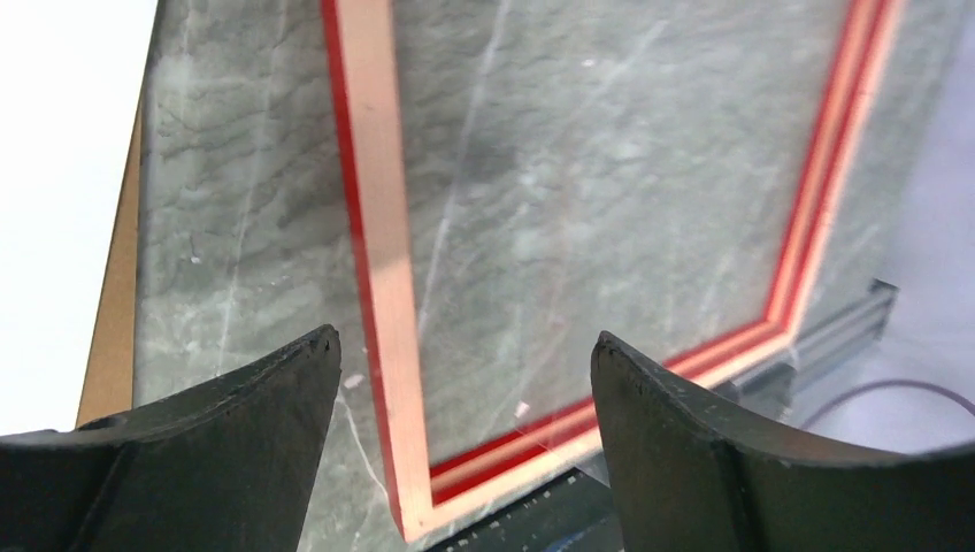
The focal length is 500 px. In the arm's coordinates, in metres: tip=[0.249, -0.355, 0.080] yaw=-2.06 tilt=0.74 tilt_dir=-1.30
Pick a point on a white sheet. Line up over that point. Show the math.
White sheet: at (73, 43)
Where the gripper would land: (401, 284)
Gap right in the picture: about -0.078 m
Gap up in the picture: about 0.081 m
Picture right, in the arm's axes = (cos(yaw), sin(yaw)) = (cos(-2.06), sin(-2.06)) = (-0.470, -0.883)
Picture up, in the arm's axes = (-sin(yaw), cos(yaw)) = (0.883, -0.470)
Move = gap right * picture right + gap up * picture up = -0.078 * (-0.470, -0.883) + 0.081 * (0.883, -0.470) = (0.108, 0.031) m
Target = tip + move = (0.249, -0.355) + (0.108, 0.031) = (0.357, -0.324) m
Distance to move = sqrt(0.108^2 + 0.031^2) = 0.112 m
Lined up already (within 0.02 m)? 0.112 >= 0.02, so no
